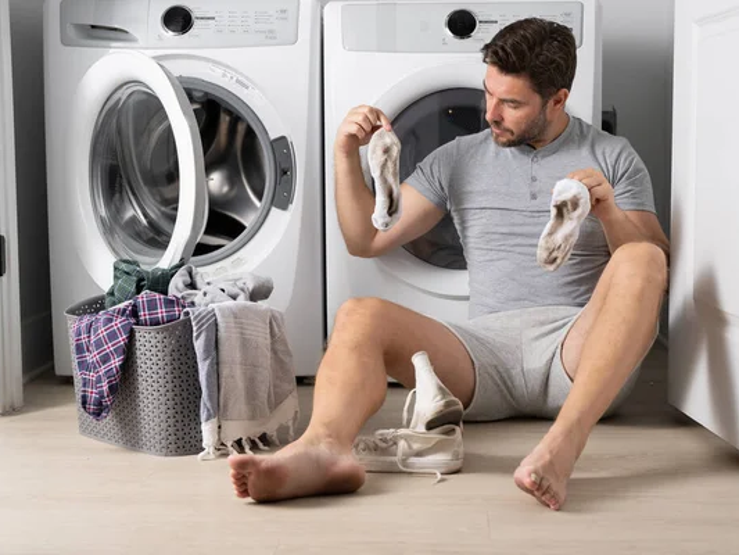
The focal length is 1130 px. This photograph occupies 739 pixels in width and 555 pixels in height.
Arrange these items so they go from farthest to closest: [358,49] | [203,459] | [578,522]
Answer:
[358,49] → [203,459] → [578,522]

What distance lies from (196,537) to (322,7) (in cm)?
149

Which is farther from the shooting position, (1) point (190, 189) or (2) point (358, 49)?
(2) point (358, 49)

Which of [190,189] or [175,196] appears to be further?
[175,196]

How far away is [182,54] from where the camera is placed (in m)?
2.32

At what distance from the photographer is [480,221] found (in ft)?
6.85

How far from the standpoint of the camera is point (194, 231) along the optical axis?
1985 millimetres

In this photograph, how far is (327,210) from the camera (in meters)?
2.35

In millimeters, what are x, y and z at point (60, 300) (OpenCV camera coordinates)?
(-657, 49, 2398)

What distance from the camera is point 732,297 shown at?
1.69 m

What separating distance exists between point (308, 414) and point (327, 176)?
51 centimetres

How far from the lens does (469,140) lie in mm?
2114

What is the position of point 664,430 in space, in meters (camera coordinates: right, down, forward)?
(0.52, 0.27, 1.98)

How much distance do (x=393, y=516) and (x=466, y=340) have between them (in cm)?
50

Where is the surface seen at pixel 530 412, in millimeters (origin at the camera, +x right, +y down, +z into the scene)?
(289, 243, 2024)

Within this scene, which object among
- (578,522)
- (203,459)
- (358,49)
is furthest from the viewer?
(358,49)

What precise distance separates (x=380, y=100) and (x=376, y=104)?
0.01 m

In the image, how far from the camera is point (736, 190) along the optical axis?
1.66 m

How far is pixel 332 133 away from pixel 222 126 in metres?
0.23

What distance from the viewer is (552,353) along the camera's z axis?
1.91 meters

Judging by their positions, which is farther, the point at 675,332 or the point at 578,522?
the point at 675,332

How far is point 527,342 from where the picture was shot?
1943 millimetres

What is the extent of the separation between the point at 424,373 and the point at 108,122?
0.98m
